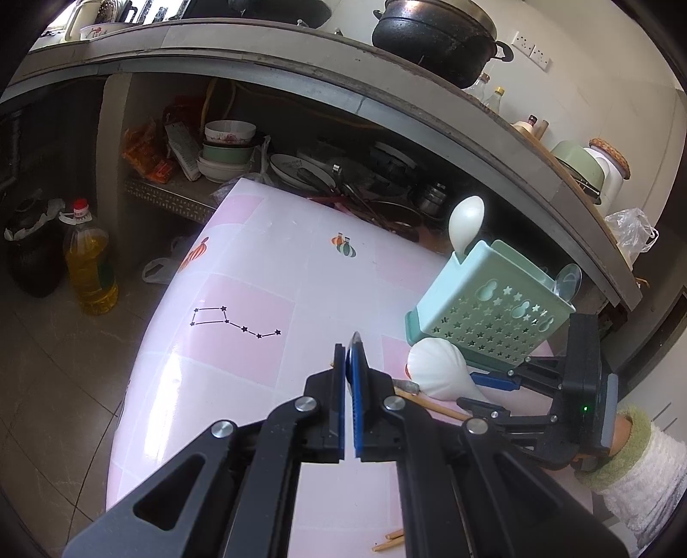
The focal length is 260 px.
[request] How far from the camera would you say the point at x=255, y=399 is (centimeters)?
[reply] About 17.6 centimeters
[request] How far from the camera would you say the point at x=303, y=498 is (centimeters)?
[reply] About 13.5 centimeters
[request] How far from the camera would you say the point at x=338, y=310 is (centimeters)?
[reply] About 28.8 centimeters
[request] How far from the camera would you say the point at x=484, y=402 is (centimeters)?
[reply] About 23.1 centimeters
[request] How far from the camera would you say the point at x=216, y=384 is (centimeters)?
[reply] About 17.1 centimeters
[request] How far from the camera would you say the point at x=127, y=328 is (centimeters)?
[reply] About 58.2 centimeters
